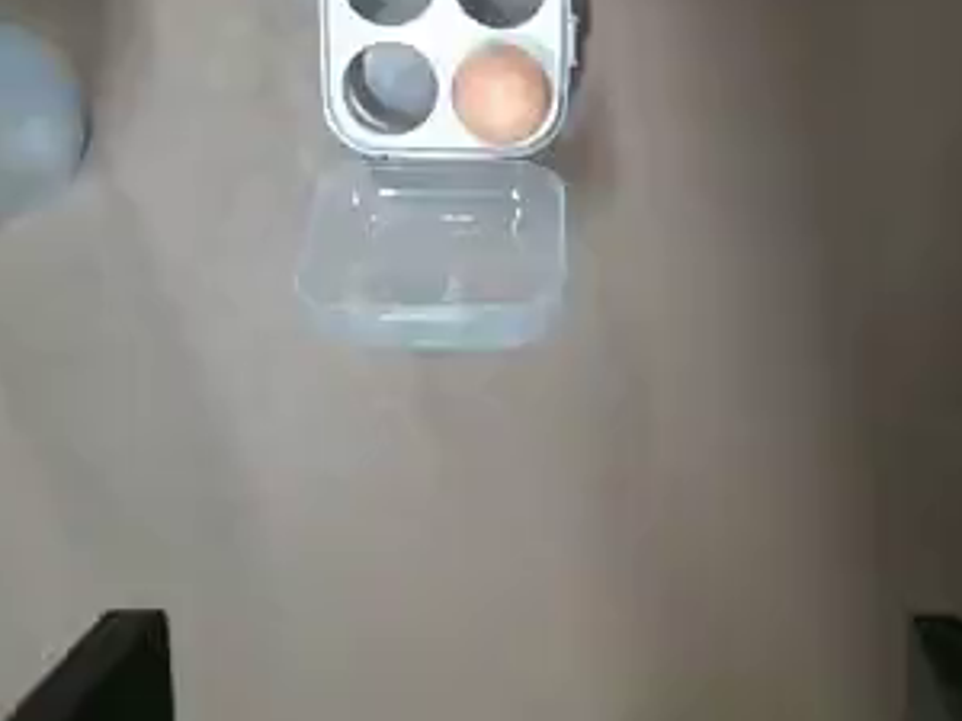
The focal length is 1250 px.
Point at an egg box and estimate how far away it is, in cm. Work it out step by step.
Location: (440, 36)
Edge pixels: (327, 122), (554, 135)
Span in the image = √((554 - 327)² + (135 - 122)²) = 227 px
Physical span ≈ 9.8 cm
Distance = focal length × physical span / span in the image = 1250 × 9.8 / 227 = 54.0 cm
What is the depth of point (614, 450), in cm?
60.9
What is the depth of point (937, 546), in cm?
63.1
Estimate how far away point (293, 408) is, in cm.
59.5
